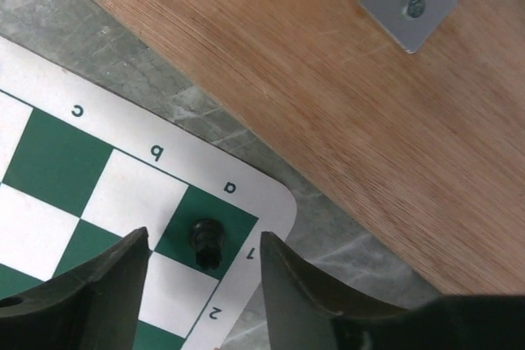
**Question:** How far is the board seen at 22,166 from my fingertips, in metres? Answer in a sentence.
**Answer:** Right now, the board seen at 22,166 is 0.085 m from the gripper tips.

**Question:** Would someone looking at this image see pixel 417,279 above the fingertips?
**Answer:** No.

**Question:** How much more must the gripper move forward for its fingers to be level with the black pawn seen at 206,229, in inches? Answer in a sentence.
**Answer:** Along where the gripper points, the separation between its tips and the black pawn seen at 206,229 is 0.4 in.

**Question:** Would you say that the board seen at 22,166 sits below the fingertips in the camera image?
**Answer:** No.

